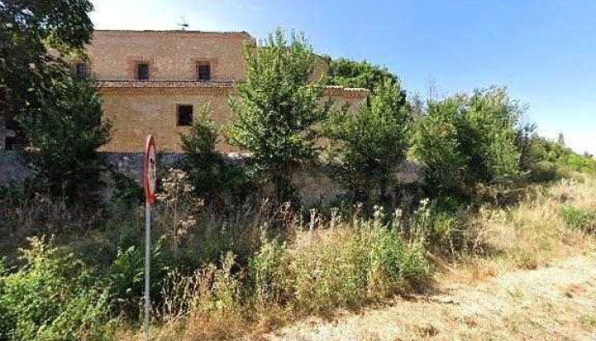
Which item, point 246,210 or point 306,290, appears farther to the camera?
point 246,210

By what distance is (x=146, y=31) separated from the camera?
25.1 meters

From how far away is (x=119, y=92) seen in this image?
1925cm

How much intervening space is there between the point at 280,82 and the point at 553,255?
7089mm

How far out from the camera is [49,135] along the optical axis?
28.2 feet

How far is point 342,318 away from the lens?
5.14 m

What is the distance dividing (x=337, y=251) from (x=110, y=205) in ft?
17.7

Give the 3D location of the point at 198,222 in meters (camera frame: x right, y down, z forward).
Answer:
(-1.92, 1.00, 7.66)

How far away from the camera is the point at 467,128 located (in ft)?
38.8

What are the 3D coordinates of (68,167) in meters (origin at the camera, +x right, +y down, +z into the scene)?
(-5.07, -0.07, 8.74)

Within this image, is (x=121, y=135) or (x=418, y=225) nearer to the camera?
(x=418, y=225)

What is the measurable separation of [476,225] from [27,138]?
1050 cm

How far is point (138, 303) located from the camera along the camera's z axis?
4.78 metres

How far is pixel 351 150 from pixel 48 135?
6.86 metres

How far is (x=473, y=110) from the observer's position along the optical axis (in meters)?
11.9

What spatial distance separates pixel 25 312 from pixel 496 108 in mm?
14848

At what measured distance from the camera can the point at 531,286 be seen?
667 cm

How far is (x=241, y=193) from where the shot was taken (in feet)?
30.5

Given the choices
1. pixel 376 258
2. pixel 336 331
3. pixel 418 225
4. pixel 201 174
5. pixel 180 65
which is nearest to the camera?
pixel 336 331

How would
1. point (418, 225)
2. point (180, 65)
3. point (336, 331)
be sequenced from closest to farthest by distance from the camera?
1. point (336, 331)
2. point (418, 225)
3. point (180, 65)

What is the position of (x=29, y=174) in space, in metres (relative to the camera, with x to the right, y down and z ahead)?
(-6.98, 0.10, 10.29)

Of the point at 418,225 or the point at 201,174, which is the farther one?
the point at 201,174

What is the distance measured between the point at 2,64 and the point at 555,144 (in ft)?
99.7
